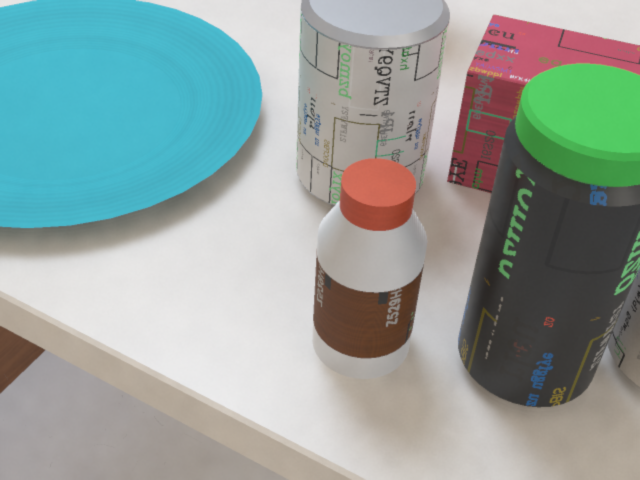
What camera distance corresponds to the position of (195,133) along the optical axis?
20.18 inches

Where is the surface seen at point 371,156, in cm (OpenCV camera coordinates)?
(2.7, -4.3, 45.2)

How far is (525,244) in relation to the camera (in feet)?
1.085

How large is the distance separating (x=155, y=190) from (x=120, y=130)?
2.83 inches

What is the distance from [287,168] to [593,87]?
0.222m

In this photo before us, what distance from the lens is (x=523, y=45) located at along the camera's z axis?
1.552 feet

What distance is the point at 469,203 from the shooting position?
0.493m

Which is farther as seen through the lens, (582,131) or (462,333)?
(462,333)

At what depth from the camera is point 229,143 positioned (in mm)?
501

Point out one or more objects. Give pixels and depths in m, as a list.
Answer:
- jar [557,237]: 0.320 m
- can [366,86]: 0.423 m

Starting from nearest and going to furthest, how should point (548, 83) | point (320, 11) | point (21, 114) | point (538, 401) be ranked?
1. point (548, 83)
2. point (538, 401)
3. point (320, 11)
4. point (21, 114)

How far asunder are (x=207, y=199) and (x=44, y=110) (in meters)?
0.128

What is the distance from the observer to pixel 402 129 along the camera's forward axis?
445 millimetres

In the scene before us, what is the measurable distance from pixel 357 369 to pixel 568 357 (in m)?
0.093

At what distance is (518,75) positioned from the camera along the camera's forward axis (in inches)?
17.77

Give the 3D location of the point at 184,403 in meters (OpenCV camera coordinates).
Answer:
(-0.062, 0.075, 0.401)

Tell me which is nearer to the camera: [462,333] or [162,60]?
[462,333]

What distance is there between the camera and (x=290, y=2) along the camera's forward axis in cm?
64.9
